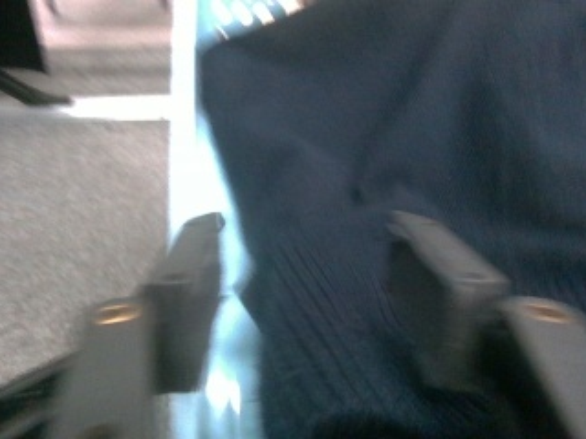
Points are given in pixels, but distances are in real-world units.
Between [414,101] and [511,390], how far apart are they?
0.210 meters

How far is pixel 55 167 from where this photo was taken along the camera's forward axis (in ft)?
3.306

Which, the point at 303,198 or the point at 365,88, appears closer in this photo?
the point at 303,198

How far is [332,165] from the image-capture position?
23.1 cm

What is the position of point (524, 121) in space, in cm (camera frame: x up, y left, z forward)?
(5.4, -12.8, 22.7)

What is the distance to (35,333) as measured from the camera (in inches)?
30.39

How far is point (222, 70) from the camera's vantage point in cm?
26.2

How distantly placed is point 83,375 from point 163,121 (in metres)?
1.239

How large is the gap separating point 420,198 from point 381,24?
12.6cm

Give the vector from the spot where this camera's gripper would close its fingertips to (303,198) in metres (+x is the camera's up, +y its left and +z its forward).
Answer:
(0.017, -0.002, 0.096)

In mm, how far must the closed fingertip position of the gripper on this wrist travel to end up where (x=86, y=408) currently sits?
72

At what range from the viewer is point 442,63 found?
25.0 cm

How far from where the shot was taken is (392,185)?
0.228 metres

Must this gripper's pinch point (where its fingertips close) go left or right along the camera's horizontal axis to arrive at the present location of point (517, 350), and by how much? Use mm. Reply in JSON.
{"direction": "right", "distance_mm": 33}

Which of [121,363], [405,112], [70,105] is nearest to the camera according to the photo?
[121,363]

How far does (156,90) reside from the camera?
4.124ft

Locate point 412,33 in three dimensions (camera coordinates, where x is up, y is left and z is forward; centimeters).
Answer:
(12.1, -7.8, 26.2)

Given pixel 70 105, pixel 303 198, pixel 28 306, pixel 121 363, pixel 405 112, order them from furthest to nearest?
pixel 70 105 → pixel 28 306 → pixel 405 112 → pixel 303 198 → pixel 121 363

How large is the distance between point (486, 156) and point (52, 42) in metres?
1.527

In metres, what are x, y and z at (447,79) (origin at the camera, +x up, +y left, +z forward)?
(0.085, -0.094, 0.246)

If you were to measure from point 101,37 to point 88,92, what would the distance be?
0.314 metres

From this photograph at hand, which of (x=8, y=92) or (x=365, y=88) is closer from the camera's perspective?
(x=365, y=88)

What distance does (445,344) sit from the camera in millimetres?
78

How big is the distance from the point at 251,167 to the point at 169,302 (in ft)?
0.531

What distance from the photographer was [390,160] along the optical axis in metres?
0.236

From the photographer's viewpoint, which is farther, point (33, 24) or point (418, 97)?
point (33, 24)

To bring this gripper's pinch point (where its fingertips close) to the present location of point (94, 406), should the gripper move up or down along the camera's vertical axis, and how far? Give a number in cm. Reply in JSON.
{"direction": "down", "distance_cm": 1.8}
